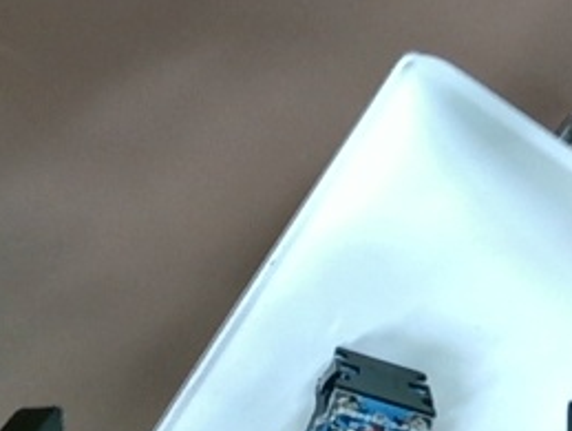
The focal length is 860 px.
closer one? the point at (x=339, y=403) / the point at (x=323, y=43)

The point at (x=339, y=403).

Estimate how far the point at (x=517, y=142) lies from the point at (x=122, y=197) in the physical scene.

31.3 centimeters.

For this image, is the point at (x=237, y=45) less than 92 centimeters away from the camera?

Yes.

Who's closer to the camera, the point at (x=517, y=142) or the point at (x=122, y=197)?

The point at (x=517, y=142).

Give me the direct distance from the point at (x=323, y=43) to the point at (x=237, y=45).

4.8 centimeters.

